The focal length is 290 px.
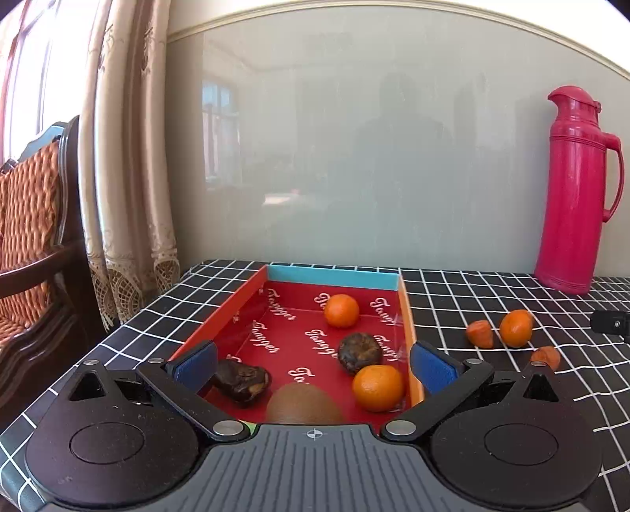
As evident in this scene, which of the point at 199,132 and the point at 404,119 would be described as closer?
the point at 404,119

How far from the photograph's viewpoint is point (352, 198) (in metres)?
0.517

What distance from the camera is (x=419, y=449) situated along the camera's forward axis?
0.053 meters

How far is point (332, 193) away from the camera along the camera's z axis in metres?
0.520

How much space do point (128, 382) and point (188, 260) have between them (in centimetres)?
59.7

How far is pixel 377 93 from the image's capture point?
17.46 inches

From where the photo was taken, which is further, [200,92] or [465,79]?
[200,92]

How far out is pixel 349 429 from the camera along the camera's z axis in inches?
2.40

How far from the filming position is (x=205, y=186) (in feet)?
1.839

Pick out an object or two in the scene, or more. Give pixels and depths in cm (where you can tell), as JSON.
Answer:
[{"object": "kiwi", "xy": [304, 405], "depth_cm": 16.2}, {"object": "counter", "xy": [445, 292], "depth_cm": 40.4}, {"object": "flask", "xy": [576, 189]}, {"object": "box", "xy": [406, 311], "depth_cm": 25.1}, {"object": "tangerine", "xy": [341, 310], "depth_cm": 30.6}, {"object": "date", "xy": [242, 382], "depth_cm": 19.8}]

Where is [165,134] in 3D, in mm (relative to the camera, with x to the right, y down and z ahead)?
(-328, -302, 532)

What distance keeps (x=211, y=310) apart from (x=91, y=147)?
41.0 cm

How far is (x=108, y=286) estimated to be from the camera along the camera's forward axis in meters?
0.492

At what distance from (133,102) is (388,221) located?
555 mm

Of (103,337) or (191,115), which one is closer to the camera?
(191,115)

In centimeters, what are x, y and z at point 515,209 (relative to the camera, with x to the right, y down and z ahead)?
(38.0, -11.8, 45.7)

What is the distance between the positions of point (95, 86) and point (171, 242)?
0.376 metres

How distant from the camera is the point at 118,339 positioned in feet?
0.917
